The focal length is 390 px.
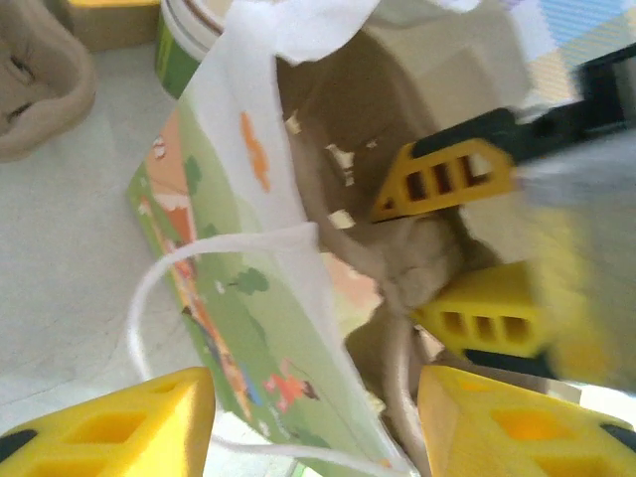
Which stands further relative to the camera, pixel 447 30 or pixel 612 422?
pixel 447 30

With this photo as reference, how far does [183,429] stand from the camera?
7.3 centimetres

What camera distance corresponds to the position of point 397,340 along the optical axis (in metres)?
0.131

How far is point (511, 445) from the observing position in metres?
0.057

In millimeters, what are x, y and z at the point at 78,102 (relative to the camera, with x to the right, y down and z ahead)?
(-159, -93, 261)

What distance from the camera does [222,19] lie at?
0.755ft

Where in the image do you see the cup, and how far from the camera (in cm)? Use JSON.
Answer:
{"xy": [181, 55], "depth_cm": 27.5}

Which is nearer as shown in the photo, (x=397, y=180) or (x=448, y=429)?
(x=448, y=429)

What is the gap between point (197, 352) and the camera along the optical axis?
0.334 m

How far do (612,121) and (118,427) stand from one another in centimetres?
15.0

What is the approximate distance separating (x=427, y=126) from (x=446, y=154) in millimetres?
50

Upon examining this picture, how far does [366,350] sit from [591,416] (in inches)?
3.15

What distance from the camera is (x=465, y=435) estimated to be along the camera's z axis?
6.6 centimetres

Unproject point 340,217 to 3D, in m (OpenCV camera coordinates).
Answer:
(0.013, -0.010, 0.175)

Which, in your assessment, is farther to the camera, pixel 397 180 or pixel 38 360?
pixel 38 360

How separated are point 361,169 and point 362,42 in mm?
55

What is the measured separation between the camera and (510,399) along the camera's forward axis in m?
0.071

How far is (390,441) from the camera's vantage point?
118 millimetres
